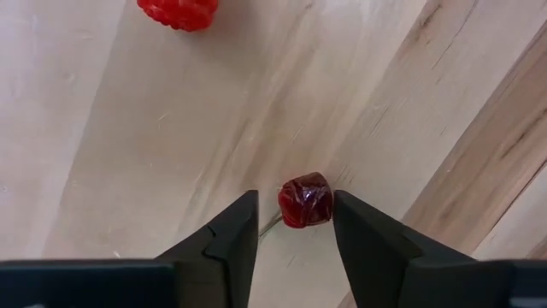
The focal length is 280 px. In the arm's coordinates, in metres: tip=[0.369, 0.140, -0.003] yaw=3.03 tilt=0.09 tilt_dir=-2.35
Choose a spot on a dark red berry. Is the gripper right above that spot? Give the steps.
Dark red berry: pixel (304, 199)
Where the gripper would land: (300, 204)
Offset right in the picture ≈ 0.001 m
Offset up in the picture ≈ 0.004 m
Picture right, in the arm's axes = (cos(yaw), sin(yaw)) = (cos(3.03), sin(3.03)) = (-0.994, 0.111)
Picture up, in the arm's axes = (-sin(yaw), cos(yaw)) = (-0.111, -0.994)
Move = offset right * picture right + offset up * picture up = 0.001 * (-0.994, 0.111) + 0.004 * (-0.111, -0.994) = (-0.001, -0.004) m
New position = tip + move = (0.369, 0.140) + (-0.001, -0.004) = (0.368, 0.136) m
Distance to move = sqrt((-0.001)^2 + (-0.004)^2) = 0.004 m
Lined up (within 0.02 m)? 0.004 < 0.02, so yes
